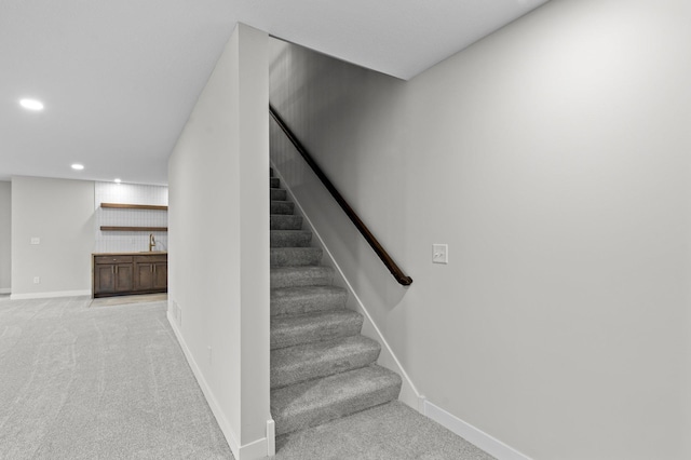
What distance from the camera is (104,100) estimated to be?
2.76 meters

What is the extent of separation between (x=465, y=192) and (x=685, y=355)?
1108 millimetres

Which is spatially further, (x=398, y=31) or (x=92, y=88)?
(x=92, y=88)

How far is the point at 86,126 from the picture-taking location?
3.39 m

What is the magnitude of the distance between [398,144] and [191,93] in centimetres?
161

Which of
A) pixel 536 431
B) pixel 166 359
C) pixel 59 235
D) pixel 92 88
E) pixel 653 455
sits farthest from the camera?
pixel 59 235

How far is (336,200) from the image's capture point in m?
2.92

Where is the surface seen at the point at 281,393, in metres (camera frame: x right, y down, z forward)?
(-0.40, 1.02, 2.17)

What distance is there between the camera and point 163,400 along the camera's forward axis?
2398mm

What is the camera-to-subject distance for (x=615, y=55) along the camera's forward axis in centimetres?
138

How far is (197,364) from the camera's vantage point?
276cm

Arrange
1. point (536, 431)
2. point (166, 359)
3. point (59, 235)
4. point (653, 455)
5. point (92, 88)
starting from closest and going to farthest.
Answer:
point (653, 455), point (536, 431), point (92, 88), point (166, 359), point (59, 235)

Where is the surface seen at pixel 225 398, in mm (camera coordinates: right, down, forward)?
(-687, 965, 2000)

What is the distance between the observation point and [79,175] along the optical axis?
6.15 m

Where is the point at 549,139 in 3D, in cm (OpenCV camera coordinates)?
(92, -41, 159)

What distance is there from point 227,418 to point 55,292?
6622 mm

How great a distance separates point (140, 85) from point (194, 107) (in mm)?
423

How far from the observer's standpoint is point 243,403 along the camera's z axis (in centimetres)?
176

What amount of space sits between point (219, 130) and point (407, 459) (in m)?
2.07

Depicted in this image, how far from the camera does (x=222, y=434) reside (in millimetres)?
1986

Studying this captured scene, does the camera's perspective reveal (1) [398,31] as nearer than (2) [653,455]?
No

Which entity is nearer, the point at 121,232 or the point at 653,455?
the point at 653,455

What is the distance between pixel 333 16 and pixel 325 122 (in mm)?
1715
